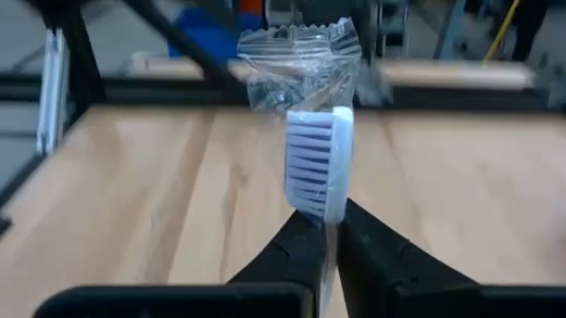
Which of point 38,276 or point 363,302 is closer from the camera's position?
point 363,302

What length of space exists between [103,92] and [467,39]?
322.3 centimetres

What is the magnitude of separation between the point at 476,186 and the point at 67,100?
52.6 centimetres

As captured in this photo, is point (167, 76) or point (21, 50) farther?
point (21, 50)

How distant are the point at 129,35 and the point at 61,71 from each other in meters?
2.845

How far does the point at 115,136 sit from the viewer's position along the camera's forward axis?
1.484 ft

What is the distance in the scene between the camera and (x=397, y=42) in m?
2.070

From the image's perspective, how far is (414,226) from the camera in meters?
0.346

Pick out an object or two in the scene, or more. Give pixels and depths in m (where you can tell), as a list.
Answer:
- wrapped toothbrush (321, 162): 0.089 m
- clear wrapper (300, 59)

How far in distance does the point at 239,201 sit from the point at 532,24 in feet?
9.865

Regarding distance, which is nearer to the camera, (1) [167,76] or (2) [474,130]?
(2) [474,130]

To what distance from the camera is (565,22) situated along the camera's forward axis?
3.161m

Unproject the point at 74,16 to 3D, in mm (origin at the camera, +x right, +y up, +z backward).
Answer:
(-259, 177, -433)

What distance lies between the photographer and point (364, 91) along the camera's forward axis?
1.675 feet

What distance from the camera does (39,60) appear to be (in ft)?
8.357

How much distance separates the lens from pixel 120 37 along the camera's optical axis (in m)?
2.880

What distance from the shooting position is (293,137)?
92mm

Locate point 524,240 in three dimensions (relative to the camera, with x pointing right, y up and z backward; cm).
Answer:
(23.5, -7.9, -33.4)
